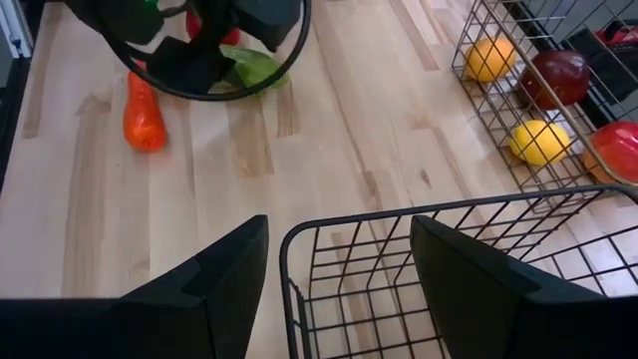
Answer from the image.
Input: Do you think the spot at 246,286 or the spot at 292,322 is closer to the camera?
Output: The spot at 246,286
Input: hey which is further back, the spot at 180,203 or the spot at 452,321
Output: The spot at 180,203
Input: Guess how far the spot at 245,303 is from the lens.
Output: Around 81 millimetres
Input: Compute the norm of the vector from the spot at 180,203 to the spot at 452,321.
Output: Around 309 millimetres
